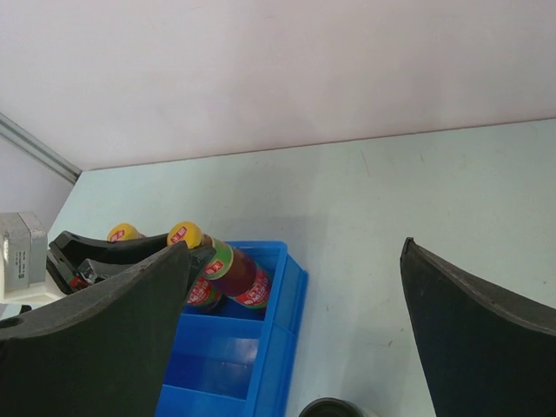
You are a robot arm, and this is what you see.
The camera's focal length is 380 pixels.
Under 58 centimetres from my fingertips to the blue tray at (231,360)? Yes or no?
Yes.

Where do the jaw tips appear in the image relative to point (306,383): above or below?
Above.

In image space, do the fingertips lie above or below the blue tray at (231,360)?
Above.

